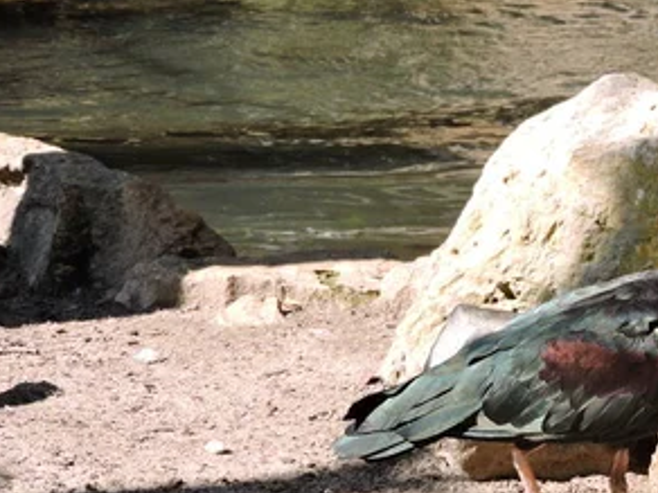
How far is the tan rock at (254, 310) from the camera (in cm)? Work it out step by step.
Endpoints: (217, 315), (284, 315)
True size ≈ 23.3 cm
Apparent size = 284 − 217 = 67 px
Focal length ≈ 3980 px
Depth = focal length × true size ÷ apparent size = 3980 × 23.3 ÷ 67 = 1384.1 cm
